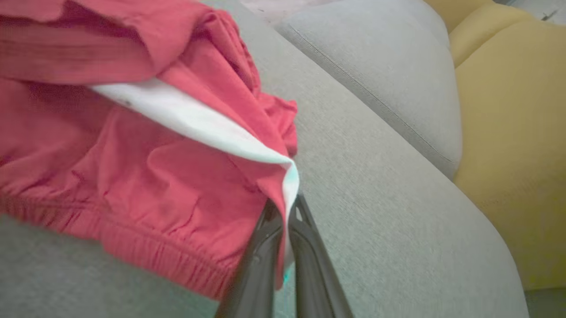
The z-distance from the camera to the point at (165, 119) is 9.8cm.
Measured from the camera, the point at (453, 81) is 74.3cm away.
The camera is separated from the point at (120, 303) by 10.8cm.
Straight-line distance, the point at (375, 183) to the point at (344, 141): 5.7cm.
